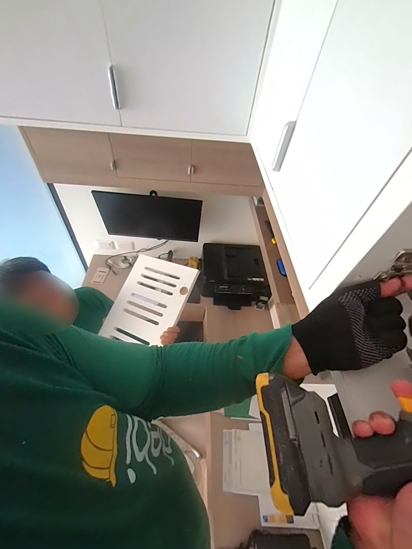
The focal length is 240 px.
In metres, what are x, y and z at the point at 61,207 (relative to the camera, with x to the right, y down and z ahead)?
(-0.792, -0.363, 1.281)

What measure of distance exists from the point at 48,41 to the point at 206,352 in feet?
1.90

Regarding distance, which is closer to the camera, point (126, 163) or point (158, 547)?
point (158, 547)

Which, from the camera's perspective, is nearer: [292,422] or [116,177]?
[292,422]

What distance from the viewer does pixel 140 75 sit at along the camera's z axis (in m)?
0.58

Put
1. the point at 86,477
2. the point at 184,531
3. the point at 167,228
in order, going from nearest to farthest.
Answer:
1. the point at 86,477
2. the point at 184,531
3. the point at 167,228

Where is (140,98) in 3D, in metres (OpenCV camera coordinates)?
(-0.181, -0.485, 0.668)

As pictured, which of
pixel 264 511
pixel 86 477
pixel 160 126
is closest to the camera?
pixel 86 477

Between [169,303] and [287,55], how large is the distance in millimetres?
810

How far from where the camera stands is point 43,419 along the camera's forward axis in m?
0.17

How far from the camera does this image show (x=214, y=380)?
31.5 cm

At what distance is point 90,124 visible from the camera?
2.454 feet

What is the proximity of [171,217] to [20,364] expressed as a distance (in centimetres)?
119.3

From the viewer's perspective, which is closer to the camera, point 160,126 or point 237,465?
point 160,126

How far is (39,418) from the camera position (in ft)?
0.54

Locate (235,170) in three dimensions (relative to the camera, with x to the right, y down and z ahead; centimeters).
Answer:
(12.0, -42.2, 99.1)

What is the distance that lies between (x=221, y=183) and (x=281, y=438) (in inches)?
39.10

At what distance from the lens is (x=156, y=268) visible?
99.6cm

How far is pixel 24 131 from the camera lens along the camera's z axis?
0.82m

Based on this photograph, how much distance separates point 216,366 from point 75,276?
4.637ft

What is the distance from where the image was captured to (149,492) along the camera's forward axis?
251 millimetres

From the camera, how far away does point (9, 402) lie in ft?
0.51

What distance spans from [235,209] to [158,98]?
0.64 m
